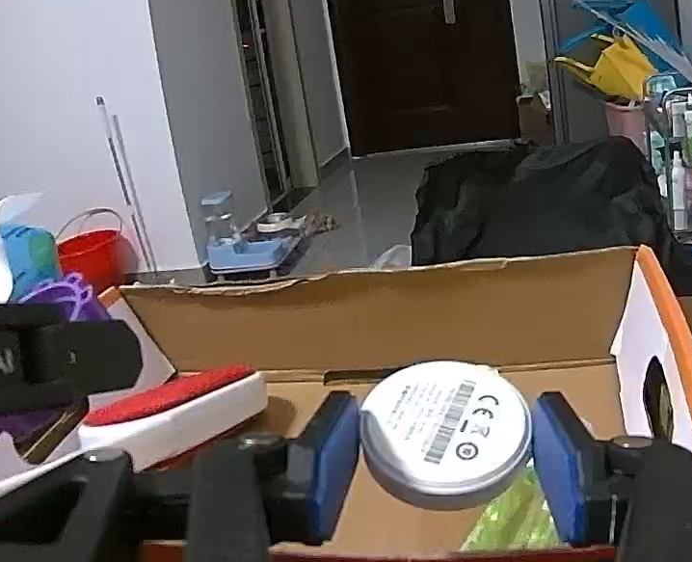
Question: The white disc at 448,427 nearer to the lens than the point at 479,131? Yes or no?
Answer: yes

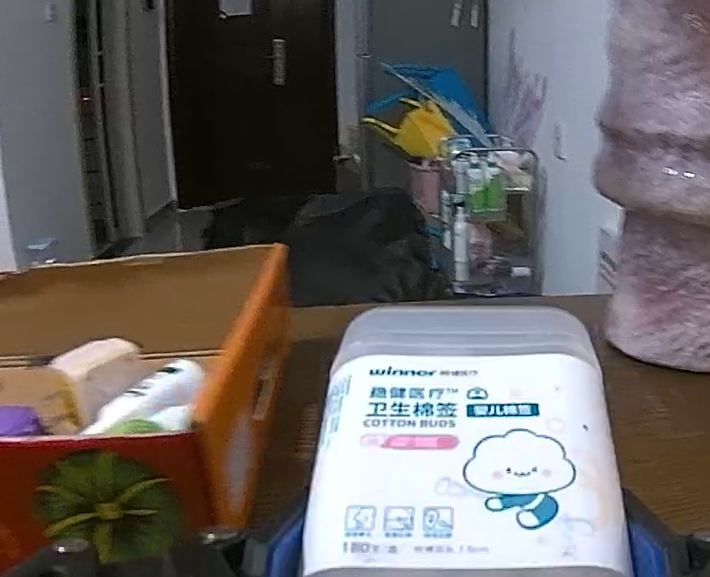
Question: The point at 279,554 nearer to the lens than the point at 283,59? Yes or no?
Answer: yes

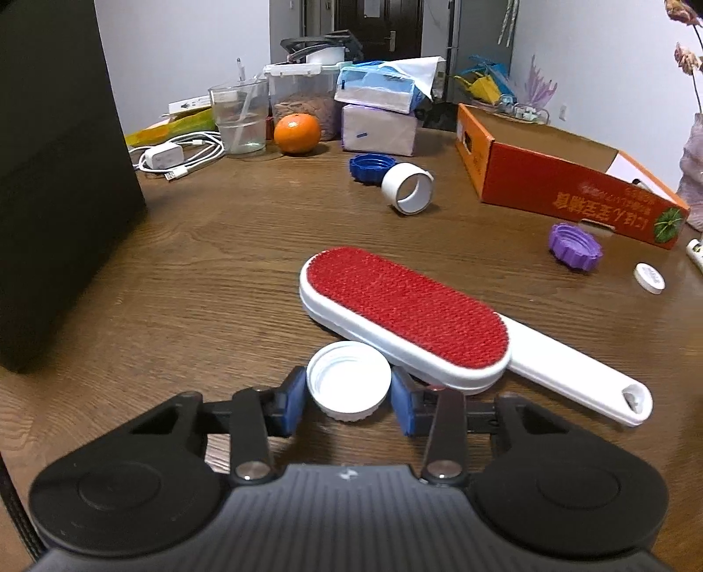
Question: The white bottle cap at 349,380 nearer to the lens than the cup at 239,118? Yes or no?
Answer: yes

